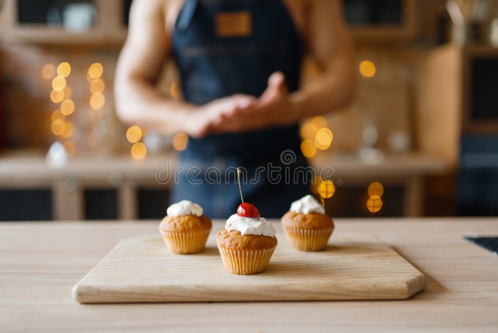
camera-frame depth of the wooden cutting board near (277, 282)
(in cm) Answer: 73.2cm
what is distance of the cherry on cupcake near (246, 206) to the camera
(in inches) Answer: 32.1in
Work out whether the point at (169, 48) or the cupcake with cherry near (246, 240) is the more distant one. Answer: The point at (169, 48)
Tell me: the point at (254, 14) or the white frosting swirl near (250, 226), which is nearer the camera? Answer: The white frosting swirl near (250, 226)
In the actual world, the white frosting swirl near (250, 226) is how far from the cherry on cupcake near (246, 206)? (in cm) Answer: 3.0cm
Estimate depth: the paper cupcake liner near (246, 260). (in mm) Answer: 757mm
